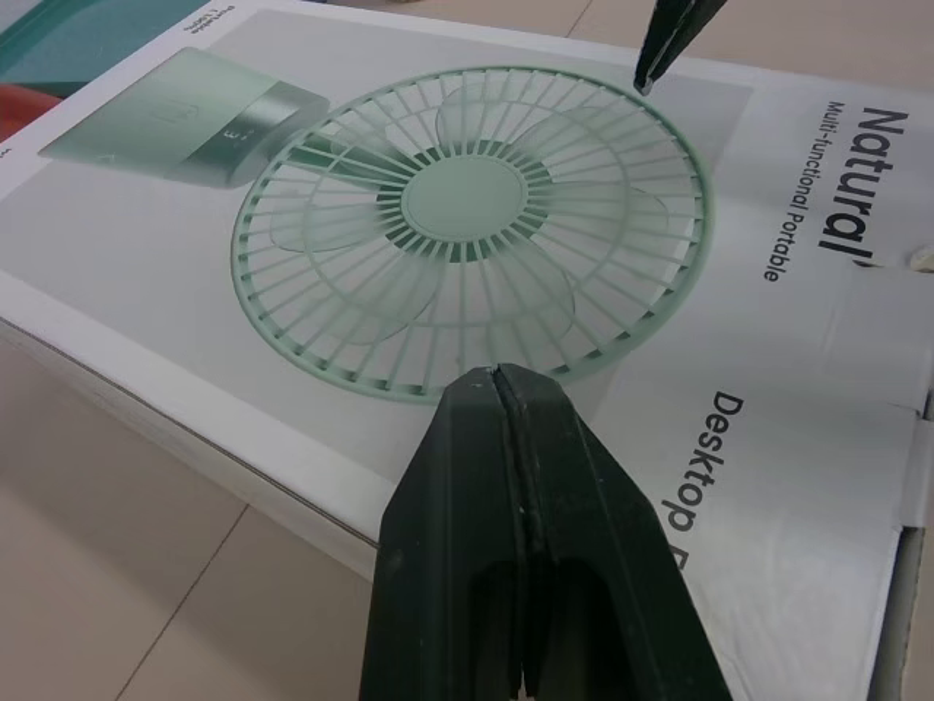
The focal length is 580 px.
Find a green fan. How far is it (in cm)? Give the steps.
Pixel: (472, 218)
Opposite edges: (232, 266), (708, 197)
Size in the image = √((708 - 232)² + (266 - 197)²) = 481 px
Actual size ≈ 10.8 cm
Depth = focal length × actual size / size in the image = 580 × 10.8 / 481 = 13.0 cm
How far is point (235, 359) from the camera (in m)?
0.117
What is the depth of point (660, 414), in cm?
10.1
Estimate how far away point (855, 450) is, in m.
0.094
